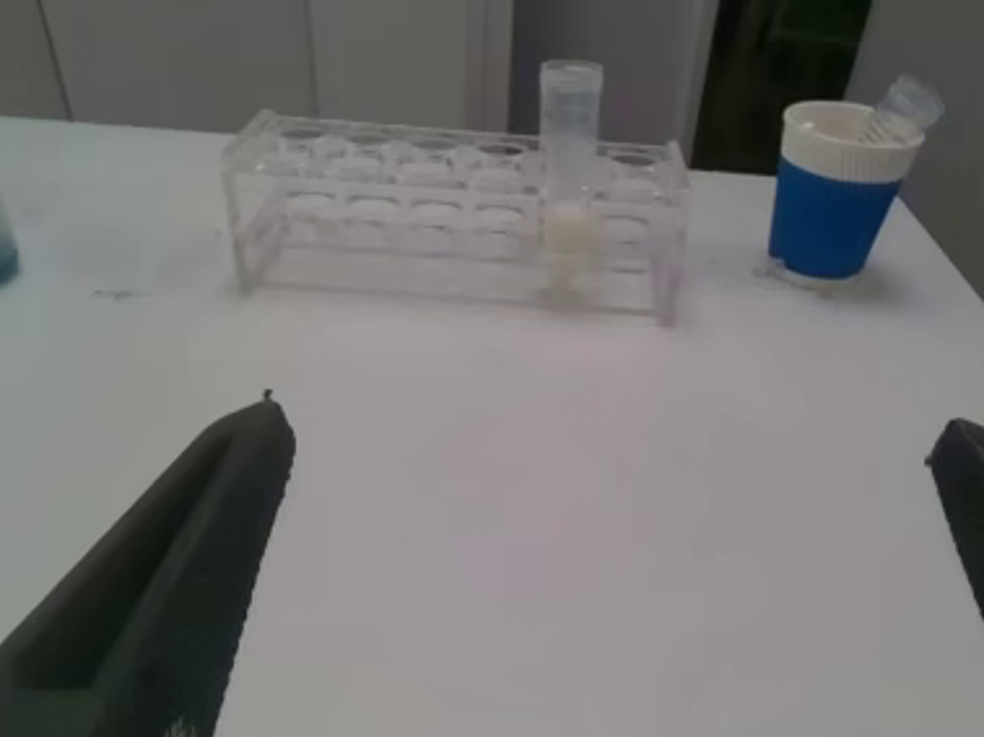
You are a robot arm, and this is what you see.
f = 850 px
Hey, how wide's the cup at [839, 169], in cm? It's about 6.5 centimeters across.
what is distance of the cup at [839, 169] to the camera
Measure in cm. The camera is 45.4 centimeters from the cup at [839, 169].
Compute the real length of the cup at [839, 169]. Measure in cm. 10.5 centimeters, roughly.
